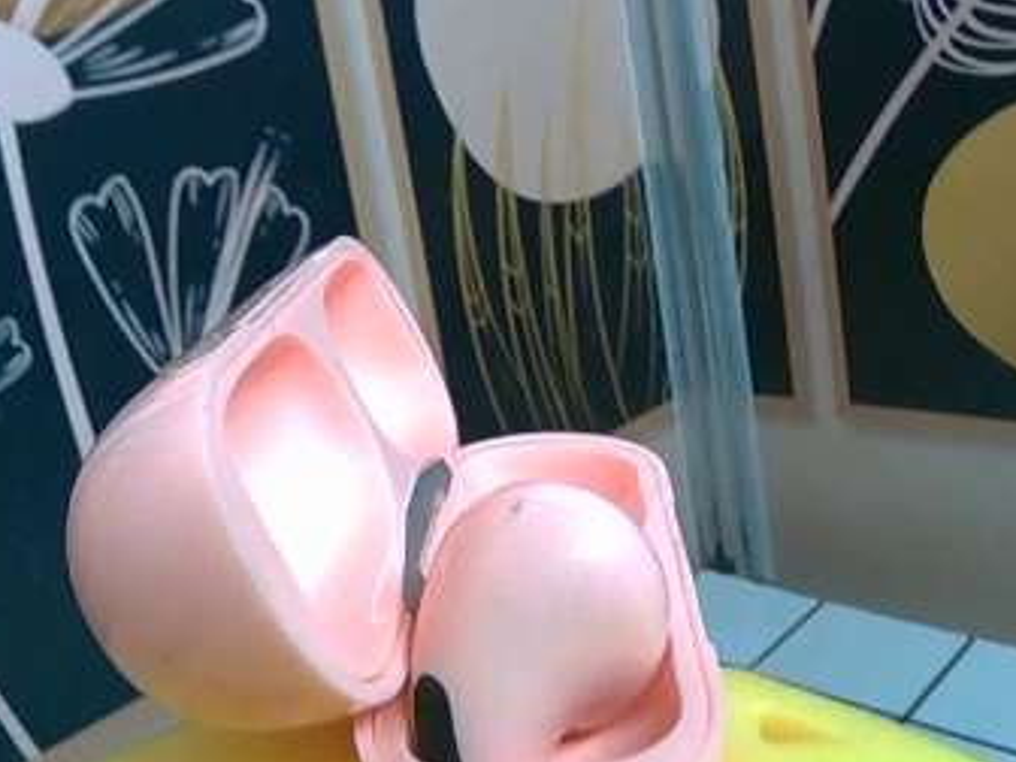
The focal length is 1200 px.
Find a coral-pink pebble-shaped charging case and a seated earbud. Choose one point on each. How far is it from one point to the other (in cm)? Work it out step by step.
Coral-pink pebble-shaped charging case: at (243, 497), depth ≈ 6.1 cm
Seated earbud: at (545, 609), depth ≈ 6.6 cm
Difference across the image ≈ 1.7 cm
Depth difference = 6.6 - 6.1 = 0.5 cm
Total distance = sqrt(difference across the image^2 + depth difference^2) = sqrt(1.7^2 + 0.5^2) = 1.8 cm
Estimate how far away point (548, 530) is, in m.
0.068
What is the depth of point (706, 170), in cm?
82.5
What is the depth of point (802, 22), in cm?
76.2
